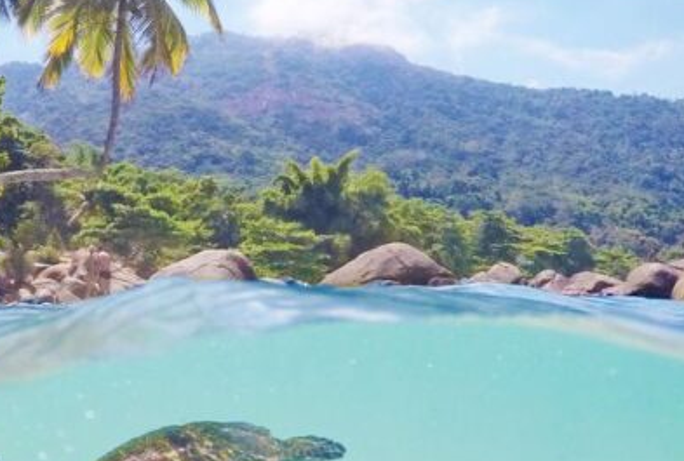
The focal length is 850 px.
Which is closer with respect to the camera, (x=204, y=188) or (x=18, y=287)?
(x=18, y=287)

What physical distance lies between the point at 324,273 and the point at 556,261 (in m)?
19.9

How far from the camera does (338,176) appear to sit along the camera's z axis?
45007 millimetres

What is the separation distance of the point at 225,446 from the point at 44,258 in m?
27.6

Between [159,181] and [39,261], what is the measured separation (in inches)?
598

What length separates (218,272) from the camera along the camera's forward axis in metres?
14.7

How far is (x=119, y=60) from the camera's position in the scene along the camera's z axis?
77.6 feet

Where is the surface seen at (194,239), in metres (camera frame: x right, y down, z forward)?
(-7.04, 0.41, 40.02)

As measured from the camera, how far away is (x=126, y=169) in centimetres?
4684

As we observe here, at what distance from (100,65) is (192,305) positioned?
1666 centimetres

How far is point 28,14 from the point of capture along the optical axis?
977 inches

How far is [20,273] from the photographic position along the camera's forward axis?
28.6 meters

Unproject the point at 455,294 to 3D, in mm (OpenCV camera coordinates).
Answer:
(1556, 918, 12278)

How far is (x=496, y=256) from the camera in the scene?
5180cm

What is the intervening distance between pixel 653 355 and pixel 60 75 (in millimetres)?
19315

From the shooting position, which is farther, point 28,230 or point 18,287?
point 28,230

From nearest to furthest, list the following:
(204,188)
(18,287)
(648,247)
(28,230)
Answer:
(18,287)
(28,230)
(204,188)
(648,247)

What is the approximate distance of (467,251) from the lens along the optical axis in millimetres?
48694

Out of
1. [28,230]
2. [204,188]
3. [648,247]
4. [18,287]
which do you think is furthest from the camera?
[648,247]

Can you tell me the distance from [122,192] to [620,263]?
32986 millimetres

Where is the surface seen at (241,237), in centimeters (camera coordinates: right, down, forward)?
(-526, 37, 4393)

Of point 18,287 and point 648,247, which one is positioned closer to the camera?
point 18,287

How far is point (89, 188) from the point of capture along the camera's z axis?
4195 centimetres
